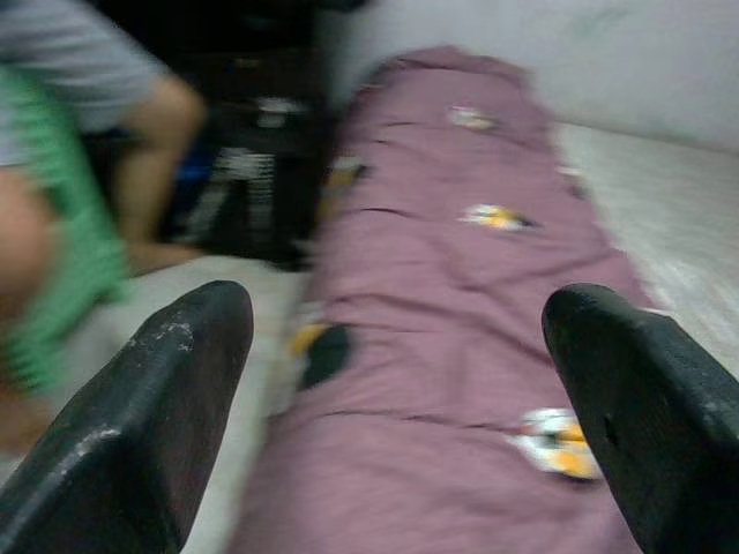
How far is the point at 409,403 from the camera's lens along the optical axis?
465mm

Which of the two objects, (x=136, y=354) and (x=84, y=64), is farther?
(x=84, y=64)

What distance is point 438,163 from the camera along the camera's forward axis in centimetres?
97.1

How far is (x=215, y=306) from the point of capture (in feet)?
0.270

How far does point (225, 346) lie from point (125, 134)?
1.025 metres

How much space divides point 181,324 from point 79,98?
1.018 m

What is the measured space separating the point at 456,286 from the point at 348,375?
0.222 metres

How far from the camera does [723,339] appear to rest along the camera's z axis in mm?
684

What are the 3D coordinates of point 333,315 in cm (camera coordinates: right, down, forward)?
(-4.9, 4.6, 57.9)

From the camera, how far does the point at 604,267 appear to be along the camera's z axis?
29.21 inches

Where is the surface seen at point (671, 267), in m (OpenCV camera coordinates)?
(0.534, -0.020, 0.838)

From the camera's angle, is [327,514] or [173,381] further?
[327,514]

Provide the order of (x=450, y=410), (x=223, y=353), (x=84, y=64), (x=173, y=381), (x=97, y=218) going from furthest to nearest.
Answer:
(x=97, y=218) → (x=84, y=64) → (x=450, y=410) → (x=223, y=353) → (x=173, y=381)

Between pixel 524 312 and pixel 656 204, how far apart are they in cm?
65.5

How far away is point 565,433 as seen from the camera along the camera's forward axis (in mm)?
450

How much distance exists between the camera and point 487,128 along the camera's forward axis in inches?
46.30

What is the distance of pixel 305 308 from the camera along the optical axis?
2.167ft

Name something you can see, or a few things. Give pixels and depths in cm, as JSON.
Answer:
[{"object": "purple blanket", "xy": [461, 300], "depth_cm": 61.6}]
